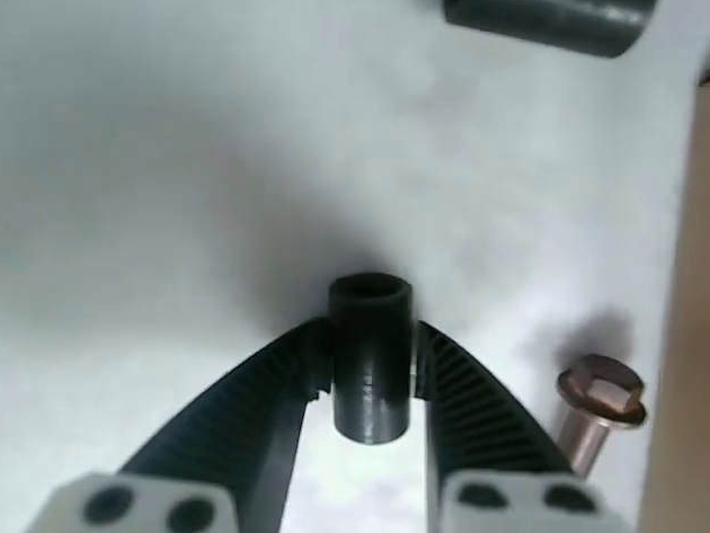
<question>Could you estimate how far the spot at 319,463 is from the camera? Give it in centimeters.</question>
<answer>15.5 cm.</answer>
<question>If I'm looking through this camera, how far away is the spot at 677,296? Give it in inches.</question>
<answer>5.7 in.</answer>
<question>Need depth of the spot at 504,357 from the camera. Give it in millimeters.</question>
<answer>149 mm.</answer>
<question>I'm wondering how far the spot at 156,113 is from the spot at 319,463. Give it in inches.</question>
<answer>4.2 in.</answer>
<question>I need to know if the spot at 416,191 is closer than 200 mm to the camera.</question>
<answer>Yes.</answer>
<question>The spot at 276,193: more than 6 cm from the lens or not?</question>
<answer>Yes.</answer>
